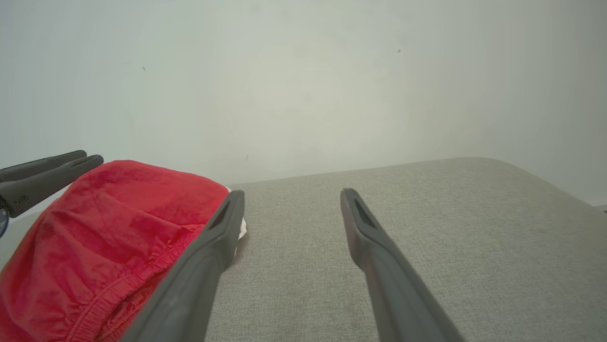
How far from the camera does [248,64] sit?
530 mm

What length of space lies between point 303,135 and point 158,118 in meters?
0.36

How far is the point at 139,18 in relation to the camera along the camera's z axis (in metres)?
0.49

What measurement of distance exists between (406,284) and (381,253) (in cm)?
1.2

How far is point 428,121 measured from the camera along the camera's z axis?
58.2 centimetres

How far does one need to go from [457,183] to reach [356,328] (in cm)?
28.9

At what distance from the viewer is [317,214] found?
0.33 metres

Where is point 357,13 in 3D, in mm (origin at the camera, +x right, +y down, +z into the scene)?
(112, -324, 490)

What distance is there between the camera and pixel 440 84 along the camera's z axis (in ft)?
1.79

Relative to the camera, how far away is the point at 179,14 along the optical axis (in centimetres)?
48.8

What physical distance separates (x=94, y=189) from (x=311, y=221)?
24.1 centimetres

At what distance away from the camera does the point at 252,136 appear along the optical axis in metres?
0.60

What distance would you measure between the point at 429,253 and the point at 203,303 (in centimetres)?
24.9

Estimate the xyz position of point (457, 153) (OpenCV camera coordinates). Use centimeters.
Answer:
(39.5, -4.4, 61.5)

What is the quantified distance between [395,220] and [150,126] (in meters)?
0.59

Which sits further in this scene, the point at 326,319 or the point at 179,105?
the point at 179,105

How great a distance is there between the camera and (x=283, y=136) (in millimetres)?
597

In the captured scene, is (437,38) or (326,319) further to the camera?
(437,38)

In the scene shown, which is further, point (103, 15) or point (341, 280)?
point (103, 15)

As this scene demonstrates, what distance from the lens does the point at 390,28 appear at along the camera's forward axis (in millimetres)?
501

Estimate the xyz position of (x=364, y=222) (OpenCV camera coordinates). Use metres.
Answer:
(0.023, 0.019, 0.091)
